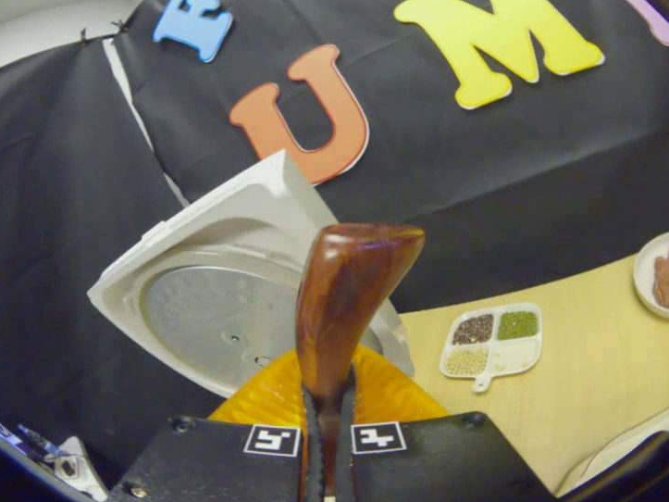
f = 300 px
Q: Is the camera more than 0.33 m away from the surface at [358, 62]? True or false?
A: True
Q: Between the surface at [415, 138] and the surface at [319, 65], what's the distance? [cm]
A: 25.4 cm
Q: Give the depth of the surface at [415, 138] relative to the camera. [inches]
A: 19.6 in
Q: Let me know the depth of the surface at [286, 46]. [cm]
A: 47.4 cm
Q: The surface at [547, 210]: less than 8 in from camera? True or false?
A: False
